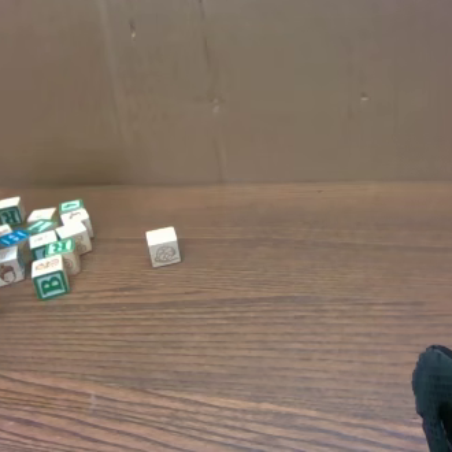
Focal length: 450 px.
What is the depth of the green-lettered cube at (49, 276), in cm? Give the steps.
Real size ≈ 3.8 cm
Endpoints: (45, 259), (54, 296)
Size in pixels = √((54 - 45)² + (296 - 259)²) = 38 px
Distance from the camera = focal length × real size / size in pixels = 450 × 3.8 / 38 = 45.0 cm
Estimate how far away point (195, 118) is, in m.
0.62
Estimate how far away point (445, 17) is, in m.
0.49
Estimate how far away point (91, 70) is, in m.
0.64
